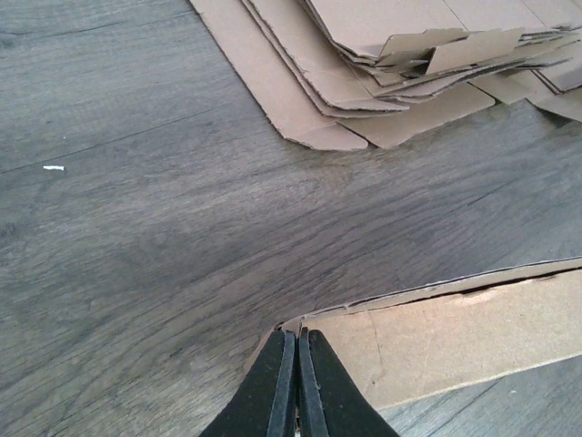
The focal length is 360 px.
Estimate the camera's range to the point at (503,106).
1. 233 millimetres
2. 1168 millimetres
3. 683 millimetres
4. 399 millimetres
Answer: 4
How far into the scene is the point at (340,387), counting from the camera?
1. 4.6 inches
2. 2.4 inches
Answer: 2
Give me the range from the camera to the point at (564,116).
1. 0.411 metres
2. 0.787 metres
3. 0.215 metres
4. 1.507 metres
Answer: 1
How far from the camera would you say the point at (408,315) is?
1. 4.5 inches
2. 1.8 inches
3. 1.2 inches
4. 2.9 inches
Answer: 1
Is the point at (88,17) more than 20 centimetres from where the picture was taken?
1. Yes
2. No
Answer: 1
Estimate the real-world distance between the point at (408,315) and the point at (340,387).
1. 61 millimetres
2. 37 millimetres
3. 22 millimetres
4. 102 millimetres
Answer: 1
